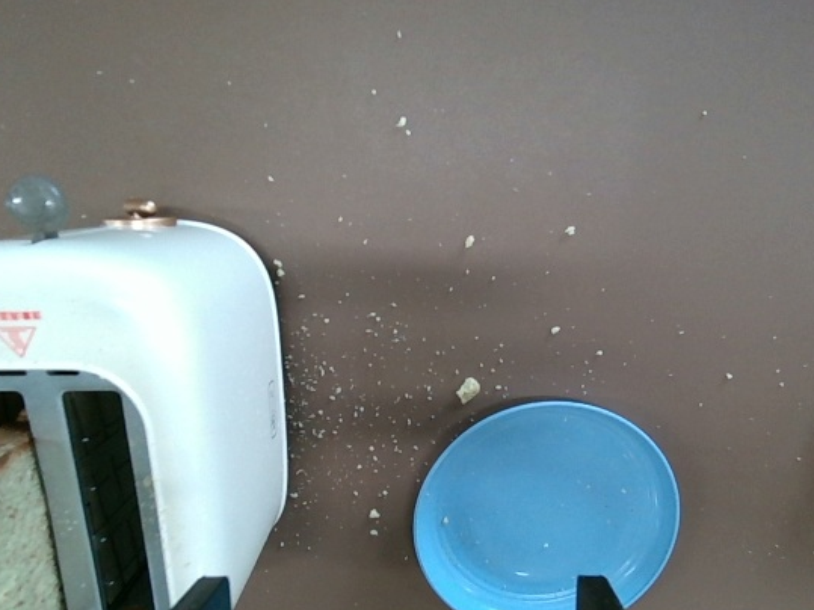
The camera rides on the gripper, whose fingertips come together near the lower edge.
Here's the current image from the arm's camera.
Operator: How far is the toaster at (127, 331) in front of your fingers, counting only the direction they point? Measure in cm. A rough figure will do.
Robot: 8 cm
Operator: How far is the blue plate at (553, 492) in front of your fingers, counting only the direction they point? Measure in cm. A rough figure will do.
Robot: 28 cm
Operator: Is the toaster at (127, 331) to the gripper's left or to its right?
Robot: Left
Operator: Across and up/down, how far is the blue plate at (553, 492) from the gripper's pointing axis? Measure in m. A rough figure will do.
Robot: Right 0.09 m and down 0.06 m
